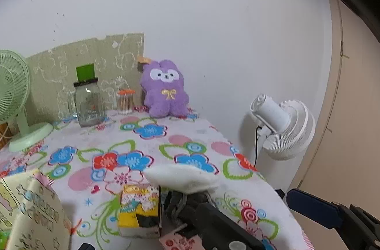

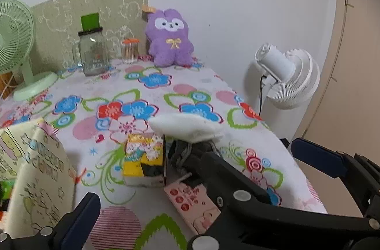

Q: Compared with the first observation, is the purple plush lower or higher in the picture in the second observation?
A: higher
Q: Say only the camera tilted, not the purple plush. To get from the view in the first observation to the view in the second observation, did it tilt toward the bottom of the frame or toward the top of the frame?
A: toward the bottom of the frame
